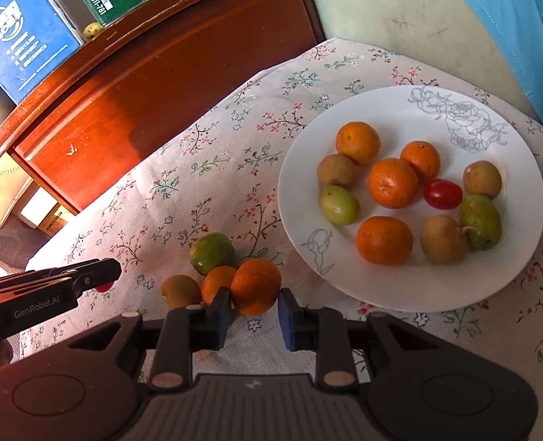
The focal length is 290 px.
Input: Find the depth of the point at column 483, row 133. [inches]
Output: 7.1 inches.
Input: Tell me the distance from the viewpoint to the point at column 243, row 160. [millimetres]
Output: 276 millimetres from the camera.
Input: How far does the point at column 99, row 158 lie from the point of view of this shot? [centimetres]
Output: Roughly 32.4 centimetres.
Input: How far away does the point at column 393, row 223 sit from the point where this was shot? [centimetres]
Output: It's roughly 15.1 centimetres from the lens.
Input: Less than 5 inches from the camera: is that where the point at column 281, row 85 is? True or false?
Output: false
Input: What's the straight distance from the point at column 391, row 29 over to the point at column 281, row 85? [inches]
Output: Just about 6.0 inches.
